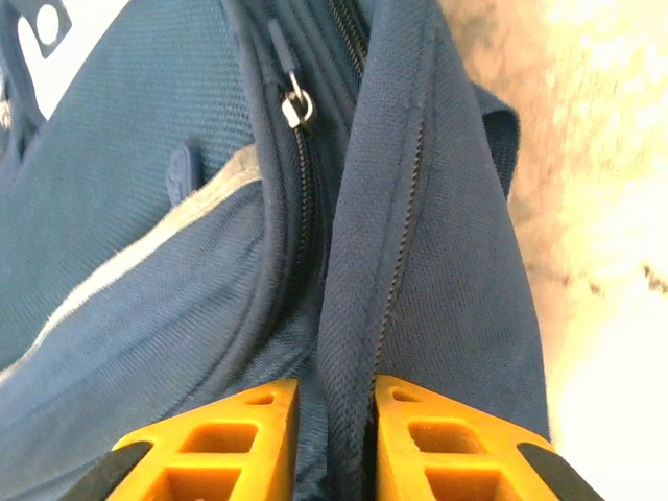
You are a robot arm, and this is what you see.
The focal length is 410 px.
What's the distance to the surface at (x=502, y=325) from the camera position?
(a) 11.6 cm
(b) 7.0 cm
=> a
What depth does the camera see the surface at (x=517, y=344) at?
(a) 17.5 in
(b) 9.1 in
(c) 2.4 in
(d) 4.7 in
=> d
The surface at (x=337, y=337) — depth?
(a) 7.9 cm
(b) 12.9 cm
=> a
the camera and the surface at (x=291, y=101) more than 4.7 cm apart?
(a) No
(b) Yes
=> b
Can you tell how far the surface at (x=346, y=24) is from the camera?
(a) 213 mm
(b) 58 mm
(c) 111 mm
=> c
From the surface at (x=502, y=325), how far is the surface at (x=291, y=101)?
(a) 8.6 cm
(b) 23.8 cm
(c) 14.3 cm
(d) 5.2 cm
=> a
